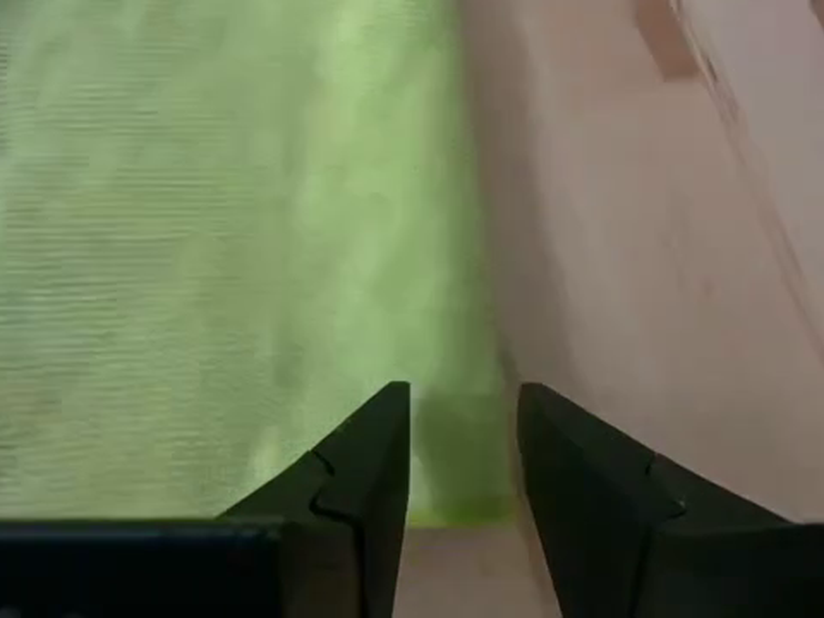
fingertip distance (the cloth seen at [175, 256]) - 8.2 centimetres
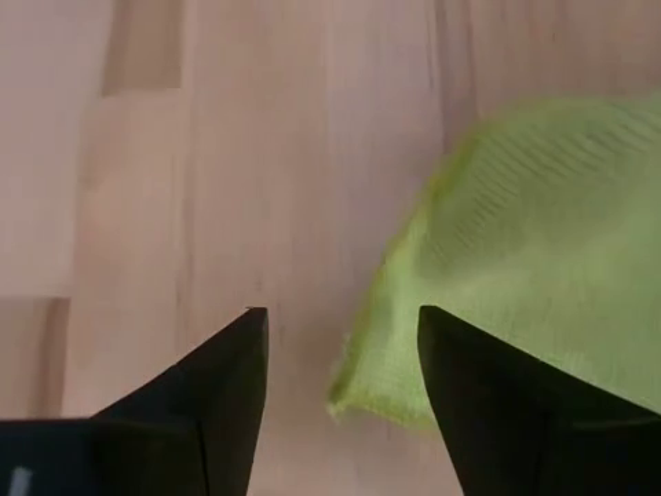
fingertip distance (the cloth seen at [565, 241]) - 6.4 centimetres
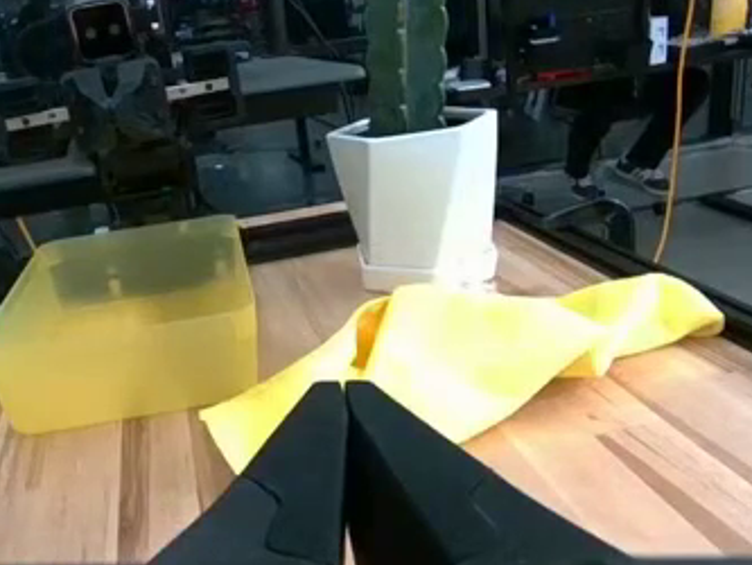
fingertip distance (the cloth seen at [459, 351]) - 35.9 centimetres
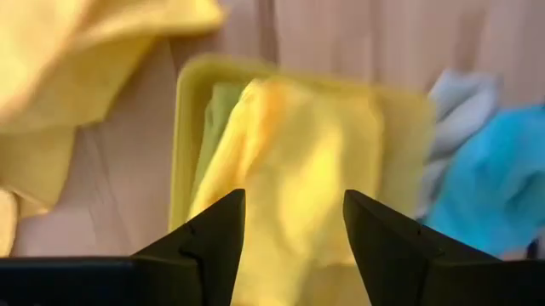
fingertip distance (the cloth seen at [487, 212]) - 23.7 centimetres
